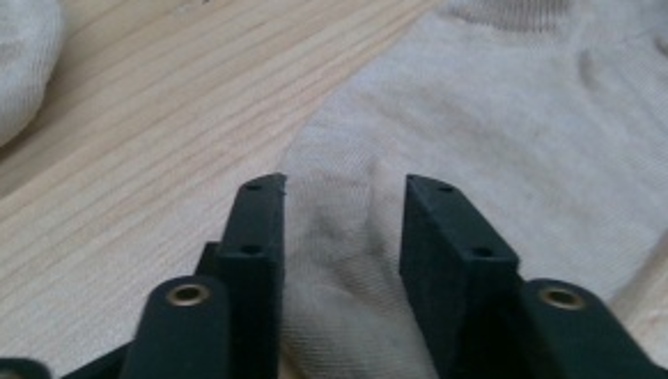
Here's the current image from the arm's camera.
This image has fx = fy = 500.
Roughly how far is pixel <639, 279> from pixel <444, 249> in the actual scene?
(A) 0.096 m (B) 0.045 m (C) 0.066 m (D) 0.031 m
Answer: (C) 0.066 m
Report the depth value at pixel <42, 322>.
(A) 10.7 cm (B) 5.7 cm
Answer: (A) 10.7 cm
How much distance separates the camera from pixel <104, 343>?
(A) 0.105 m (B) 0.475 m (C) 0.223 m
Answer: (A) 0.105 m
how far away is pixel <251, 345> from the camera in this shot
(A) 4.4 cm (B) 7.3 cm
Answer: (B) 7.3 cm
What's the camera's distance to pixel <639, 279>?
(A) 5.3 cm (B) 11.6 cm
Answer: (B) 11.6 cm
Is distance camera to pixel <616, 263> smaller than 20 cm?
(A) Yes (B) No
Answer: (A) Yes
